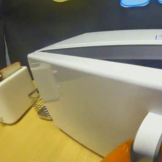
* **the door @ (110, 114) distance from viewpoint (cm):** 15.8
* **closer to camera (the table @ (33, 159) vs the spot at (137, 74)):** spot at (137, 74)
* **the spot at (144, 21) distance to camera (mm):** 469
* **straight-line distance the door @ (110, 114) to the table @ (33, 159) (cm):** 32.2
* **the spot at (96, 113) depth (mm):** 181
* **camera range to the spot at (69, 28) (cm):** 65.5
